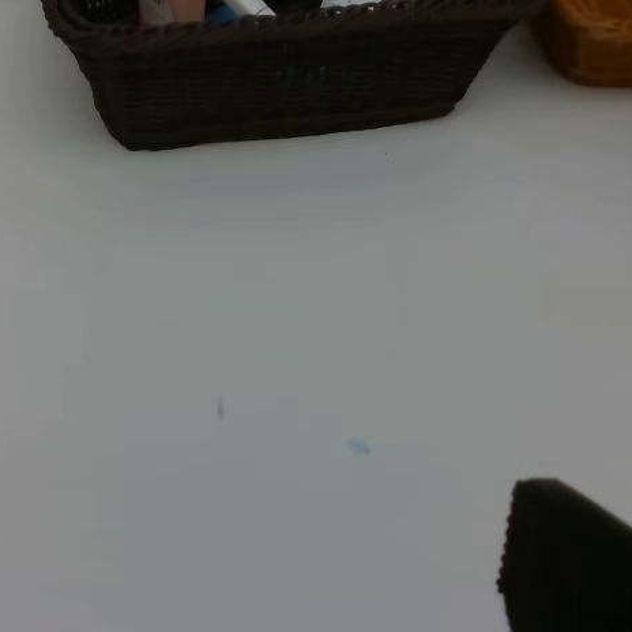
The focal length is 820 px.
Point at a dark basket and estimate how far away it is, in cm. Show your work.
Pixel: (309, 70)
Opposite edges: (79, 64), (482, 64)
Size in pixels = 482 - 79 = 403 px
Physical size: about 23.3 cm
Distance from the camera = focal length * physical size / size in pixels = 820 * 23.3 / 403 = 47.4 cm
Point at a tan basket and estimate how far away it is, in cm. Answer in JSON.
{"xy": [590, 32], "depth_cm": 51.7}
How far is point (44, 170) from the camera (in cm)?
49.1
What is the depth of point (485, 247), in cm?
46.1
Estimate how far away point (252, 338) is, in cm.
41.5
